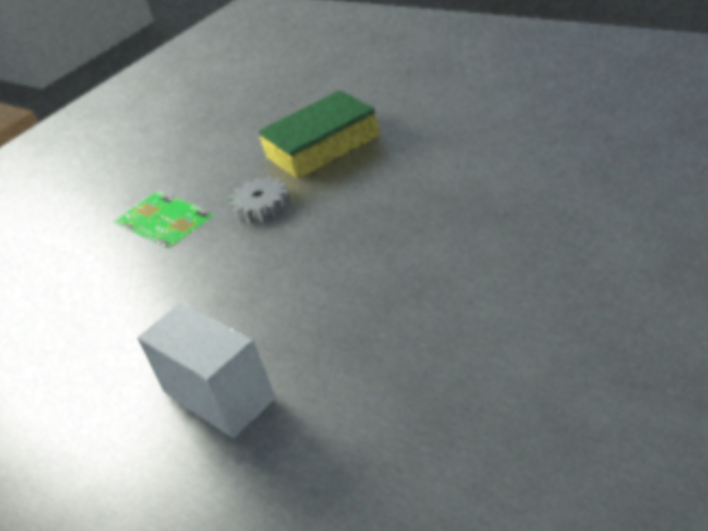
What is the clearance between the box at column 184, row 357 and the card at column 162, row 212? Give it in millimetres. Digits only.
152

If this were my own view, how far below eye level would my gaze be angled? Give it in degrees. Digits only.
38

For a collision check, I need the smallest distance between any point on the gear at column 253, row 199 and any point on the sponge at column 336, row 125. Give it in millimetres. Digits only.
18

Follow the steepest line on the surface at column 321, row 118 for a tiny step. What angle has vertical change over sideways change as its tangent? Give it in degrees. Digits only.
0

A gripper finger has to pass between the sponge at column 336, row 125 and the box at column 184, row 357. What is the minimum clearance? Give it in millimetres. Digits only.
221

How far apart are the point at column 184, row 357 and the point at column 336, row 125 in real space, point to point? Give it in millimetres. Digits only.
316

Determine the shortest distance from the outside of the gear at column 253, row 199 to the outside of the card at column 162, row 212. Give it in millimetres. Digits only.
18

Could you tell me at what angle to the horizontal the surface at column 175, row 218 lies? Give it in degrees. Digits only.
0

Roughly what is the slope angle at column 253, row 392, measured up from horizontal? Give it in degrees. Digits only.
90

